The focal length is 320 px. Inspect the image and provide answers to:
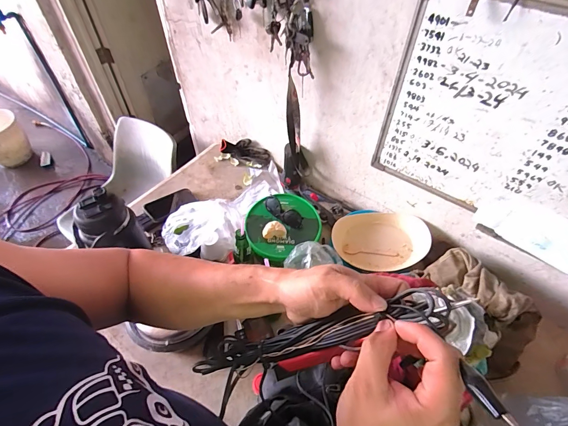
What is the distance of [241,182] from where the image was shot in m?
1.18

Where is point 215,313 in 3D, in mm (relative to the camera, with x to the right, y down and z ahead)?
(-83, 121, 389)

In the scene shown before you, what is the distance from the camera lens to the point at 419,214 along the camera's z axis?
95.7 cm

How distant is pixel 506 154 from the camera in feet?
2.24

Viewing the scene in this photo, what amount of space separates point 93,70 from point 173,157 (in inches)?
30.51

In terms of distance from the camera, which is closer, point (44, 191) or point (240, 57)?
point (240, 57)

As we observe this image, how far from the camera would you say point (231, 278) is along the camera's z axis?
1.233 ft

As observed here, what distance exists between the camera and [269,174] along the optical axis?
3.894ft

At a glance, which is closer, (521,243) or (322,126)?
(521,243)

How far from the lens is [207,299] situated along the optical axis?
385 millimetres

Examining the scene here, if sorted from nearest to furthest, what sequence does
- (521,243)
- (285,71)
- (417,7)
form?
(417,7) → (521,243) → (285,71)

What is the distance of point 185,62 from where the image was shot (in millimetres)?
1164

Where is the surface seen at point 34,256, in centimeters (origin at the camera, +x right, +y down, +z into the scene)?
(-25.7, 4.5, 33.0)

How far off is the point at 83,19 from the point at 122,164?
68.6cm

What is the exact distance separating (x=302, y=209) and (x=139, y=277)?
25.30 inches

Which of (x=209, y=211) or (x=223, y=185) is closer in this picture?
(x=209, y=211)

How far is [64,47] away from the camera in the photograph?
1600 mm

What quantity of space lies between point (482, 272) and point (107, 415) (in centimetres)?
84.9

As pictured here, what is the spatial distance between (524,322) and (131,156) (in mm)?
1611

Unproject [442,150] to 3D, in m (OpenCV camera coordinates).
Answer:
(0.379, -0.150, 0.769)

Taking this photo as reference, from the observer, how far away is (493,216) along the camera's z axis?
2.563 ft

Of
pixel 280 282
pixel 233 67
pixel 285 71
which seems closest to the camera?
pixel 280 282

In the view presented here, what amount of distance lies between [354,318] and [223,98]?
1.06 m
